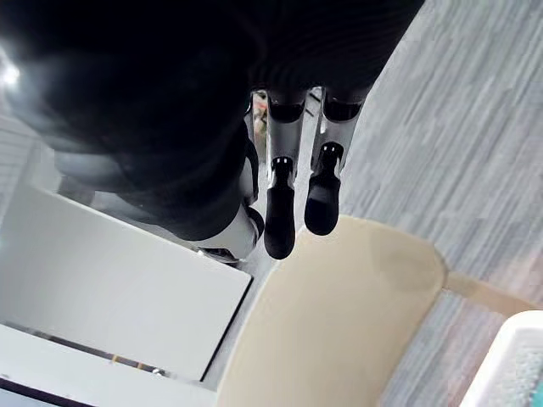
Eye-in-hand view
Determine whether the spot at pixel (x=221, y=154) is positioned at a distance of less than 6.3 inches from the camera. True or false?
True
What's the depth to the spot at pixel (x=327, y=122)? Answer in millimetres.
123 millimetres
